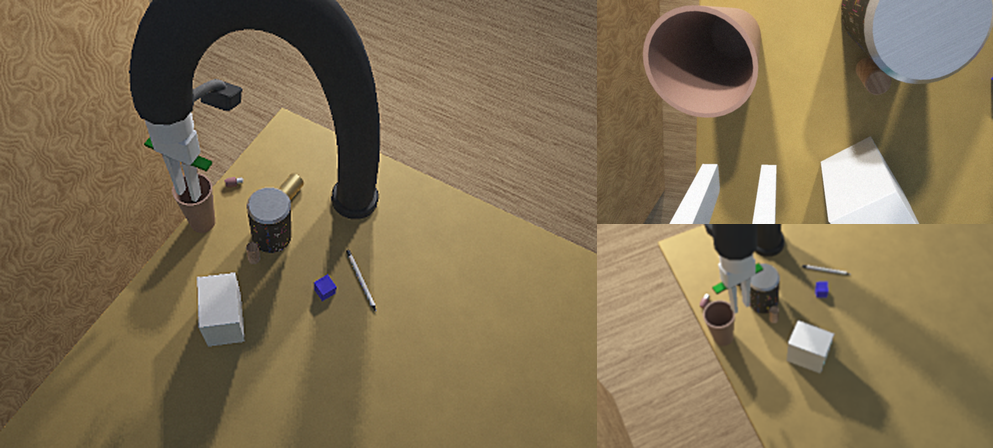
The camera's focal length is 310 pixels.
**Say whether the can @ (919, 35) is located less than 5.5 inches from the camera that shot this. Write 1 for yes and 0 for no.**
0

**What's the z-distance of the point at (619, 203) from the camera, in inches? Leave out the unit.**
36.0

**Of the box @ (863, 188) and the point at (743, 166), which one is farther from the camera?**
point at (743, 166)

